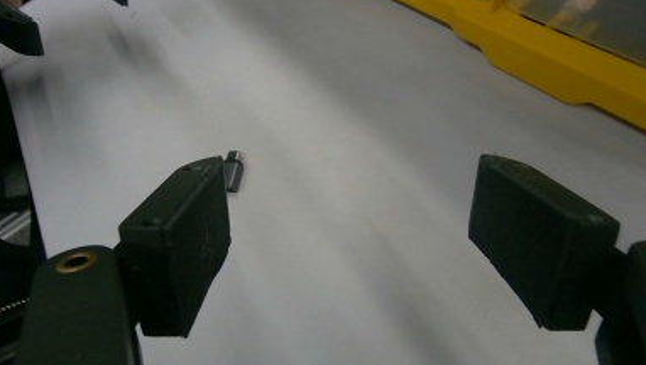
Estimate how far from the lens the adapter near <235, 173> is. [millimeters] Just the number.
209
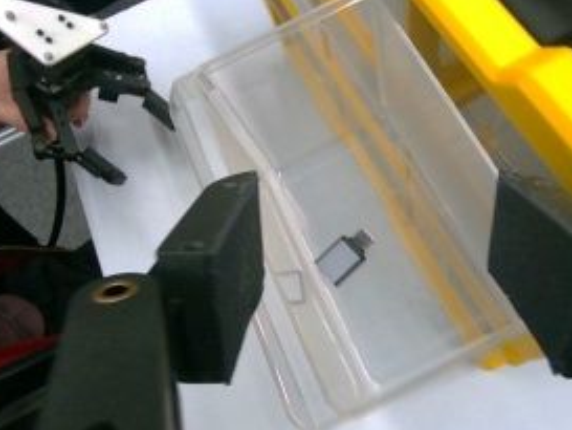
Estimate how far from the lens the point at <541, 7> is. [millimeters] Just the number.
117
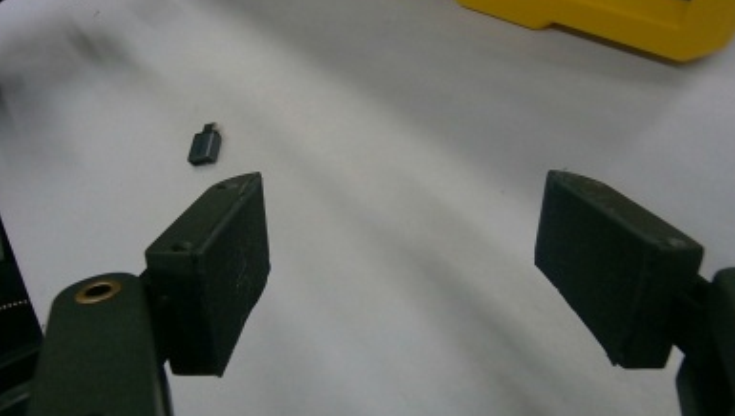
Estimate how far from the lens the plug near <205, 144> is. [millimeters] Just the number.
225
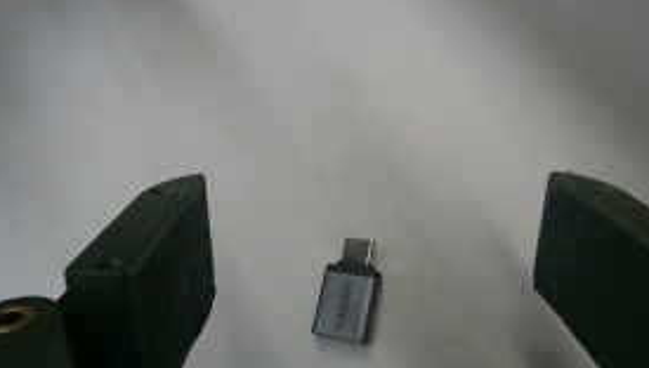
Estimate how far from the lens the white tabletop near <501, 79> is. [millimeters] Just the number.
145
